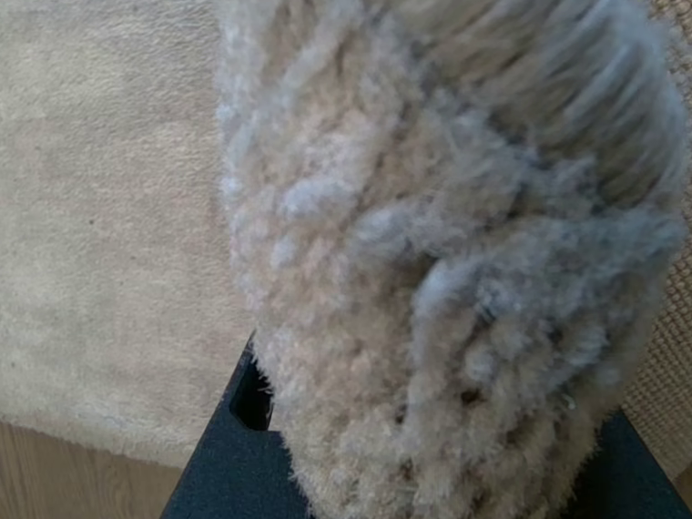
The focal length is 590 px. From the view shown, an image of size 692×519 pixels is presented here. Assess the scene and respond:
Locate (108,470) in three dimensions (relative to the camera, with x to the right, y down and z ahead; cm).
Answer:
(-22.3, 19.9, 55.4)

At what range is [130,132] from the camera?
0.448m

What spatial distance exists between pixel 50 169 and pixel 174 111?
0.144 meters

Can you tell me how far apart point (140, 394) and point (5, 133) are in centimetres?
25.2

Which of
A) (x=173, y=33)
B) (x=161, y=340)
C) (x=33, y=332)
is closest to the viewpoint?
(x=173, y=33)

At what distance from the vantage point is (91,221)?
48.6cm

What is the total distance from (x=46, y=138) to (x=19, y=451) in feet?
1.101

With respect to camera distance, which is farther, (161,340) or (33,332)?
(33,332)

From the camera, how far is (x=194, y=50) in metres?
0.408

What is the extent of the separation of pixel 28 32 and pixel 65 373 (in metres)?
0.293

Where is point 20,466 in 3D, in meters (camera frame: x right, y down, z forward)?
(-0.343, 0.218, 0.618)

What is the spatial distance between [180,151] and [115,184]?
0.238 ft

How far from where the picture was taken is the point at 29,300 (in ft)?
1.782

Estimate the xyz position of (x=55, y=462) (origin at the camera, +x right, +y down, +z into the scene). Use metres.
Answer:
(-0.290, 0.203, 0.587)

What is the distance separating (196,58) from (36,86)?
0.541 ft

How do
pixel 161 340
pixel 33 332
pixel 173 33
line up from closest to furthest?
pixel 173 33
pixel 161 340
pixel 33 332

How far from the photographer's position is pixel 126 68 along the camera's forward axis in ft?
1.433

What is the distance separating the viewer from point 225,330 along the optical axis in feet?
1.467

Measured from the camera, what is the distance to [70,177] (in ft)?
1.596

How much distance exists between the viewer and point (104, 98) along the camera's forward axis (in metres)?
0.453

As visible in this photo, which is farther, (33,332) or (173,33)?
(33,332)

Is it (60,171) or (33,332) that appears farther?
(33,332)

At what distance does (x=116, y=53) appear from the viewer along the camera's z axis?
0.438 metres
